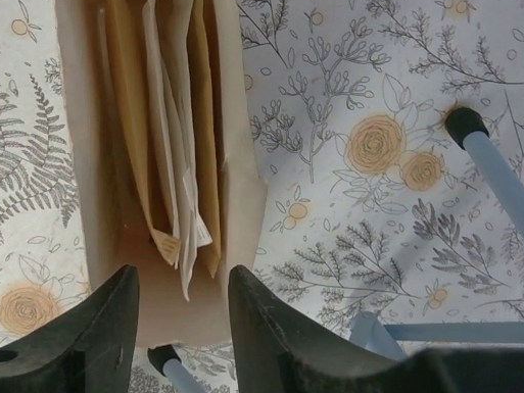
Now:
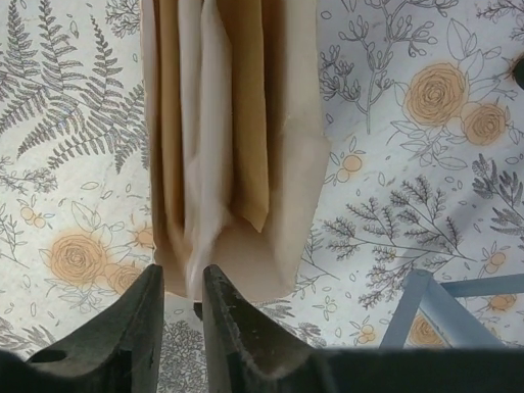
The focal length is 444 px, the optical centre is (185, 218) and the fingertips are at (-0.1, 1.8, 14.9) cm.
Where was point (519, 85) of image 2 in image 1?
[450, 135]
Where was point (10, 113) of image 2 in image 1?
out of view
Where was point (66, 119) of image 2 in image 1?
[10, 176]
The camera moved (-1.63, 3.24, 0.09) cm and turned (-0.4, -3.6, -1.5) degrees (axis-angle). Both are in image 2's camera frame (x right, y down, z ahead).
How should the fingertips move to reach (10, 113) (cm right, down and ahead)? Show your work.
In image 1: out of view, so can't triangulate
Depth by eye: about 28.4 cm
Right of the camera = (x - centre x) * depth / focal length = (10 - 185) * 28.4 / 444 = -11.2 cm
Down from the camera = (y - centre y) * depth / focal length = (113 - 218) * 28.4 / 444 = -6.7 cm
From the fingertips = (right, down, depth) - fingertips = (-11.2, -6.7, 28.4) - (-0.1, 1.8, 14.9) = (-11.1, -8.5, 13.5) cm
Between the fingers? no
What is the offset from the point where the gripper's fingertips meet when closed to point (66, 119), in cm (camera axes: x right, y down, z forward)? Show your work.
In image 1: (10, 176)
Lens distortion: small
Corrected for the turn = (10, 176) rotated by (0.4, 3.6, 1.5) degrees = (43, 170)
Parallax in y = 170 - 119 = 51 px
Pixels from centre = 170 - 218 = -48 px
Depth = (focal length * move down - pixels from centre * move ahead) / parallax = (444 * 3.24 - (-48) * 0.09) / 51 = (1438.56 - (-4.32)) / 51 = 1442.88 / 51 = 28.3 cm
Right of the camera = (x - centre x) * depth / focal length = (66 - 185) * 28.3 / 444 = -7.6 cm
Down from the camera = (y - centre y) * depth / focal length = (119 - 218) * 28.3 / 444 = -6.3 cm
From the fingertips = (right, down, depth) - fingertips = (-7.6, -6.3, 28.3) - (-0.1, 1.8, 14.9) = (-7.5, -8.1, 13.4) cm
Between the fingers? no
